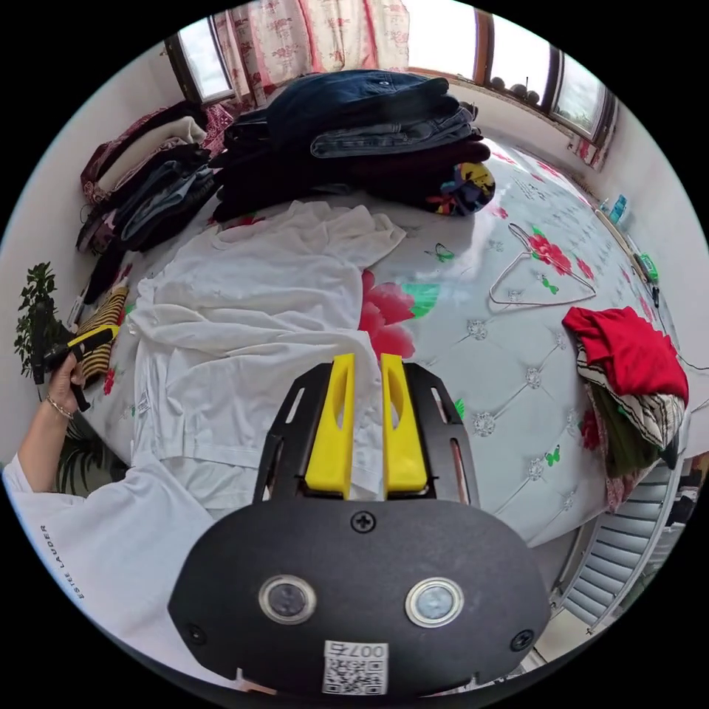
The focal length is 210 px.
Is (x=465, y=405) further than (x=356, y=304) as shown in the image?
No

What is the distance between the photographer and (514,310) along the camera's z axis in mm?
242

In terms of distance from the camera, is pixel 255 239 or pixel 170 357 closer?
pixel 170 357

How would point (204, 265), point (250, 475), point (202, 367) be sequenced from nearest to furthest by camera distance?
point (250, 475)
point (202, 367)
point (204, 265)

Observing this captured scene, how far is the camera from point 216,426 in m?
0.22

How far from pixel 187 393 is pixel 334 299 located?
0.797ft

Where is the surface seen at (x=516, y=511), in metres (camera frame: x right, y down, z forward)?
(0.191, 0.176, 0.162)

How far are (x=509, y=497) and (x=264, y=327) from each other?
368mm

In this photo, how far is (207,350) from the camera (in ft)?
0.82

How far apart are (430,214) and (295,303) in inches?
11.56

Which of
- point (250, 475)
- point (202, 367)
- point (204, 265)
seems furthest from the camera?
point (204, 265)

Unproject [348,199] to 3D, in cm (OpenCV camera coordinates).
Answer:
(-1.4, -32.0, 33.7)

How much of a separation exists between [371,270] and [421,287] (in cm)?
7.2

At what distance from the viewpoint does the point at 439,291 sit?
0.26 meters

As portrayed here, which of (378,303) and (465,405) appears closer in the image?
(465,405)

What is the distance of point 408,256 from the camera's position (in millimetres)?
278

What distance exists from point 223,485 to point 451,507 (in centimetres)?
26.3

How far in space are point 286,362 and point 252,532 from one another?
204mm

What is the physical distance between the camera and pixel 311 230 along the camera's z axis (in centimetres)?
29.6

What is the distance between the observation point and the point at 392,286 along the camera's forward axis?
262 millimetres

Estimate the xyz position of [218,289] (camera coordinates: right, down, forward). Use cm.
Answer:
(-22.4, -12.0, 28.5)

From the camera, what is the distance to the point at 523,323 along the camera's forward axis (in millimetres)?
235

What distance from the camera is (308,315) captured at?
25.6cm
